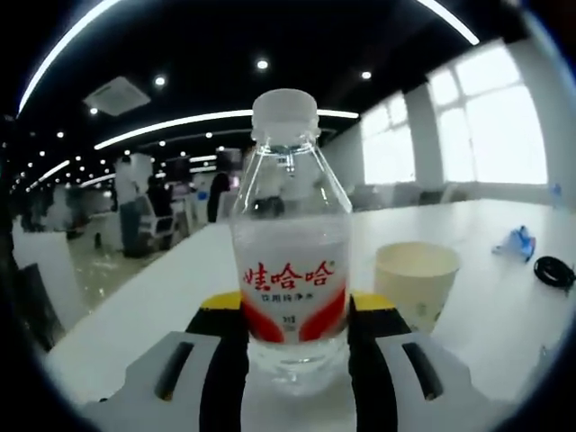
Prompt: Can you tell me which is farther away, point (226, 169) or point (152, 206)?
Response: point (226, 169)

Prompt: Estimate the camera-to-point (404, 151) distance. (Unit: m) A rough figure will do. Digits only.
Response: 2.9

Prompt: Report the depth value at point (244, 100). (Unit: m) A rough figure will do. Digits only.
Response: 3.4

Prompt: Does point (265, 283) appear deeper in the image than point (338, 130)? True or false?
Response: False

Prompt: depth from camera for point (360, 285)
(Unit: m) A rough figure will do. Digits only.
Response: 0.2

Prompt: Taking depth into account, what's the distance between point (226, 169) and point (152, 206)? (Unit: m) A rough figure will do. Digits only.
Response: 1.3

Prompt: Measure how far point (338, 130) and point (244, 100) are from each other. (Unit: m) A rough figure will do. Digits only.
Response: 3.0

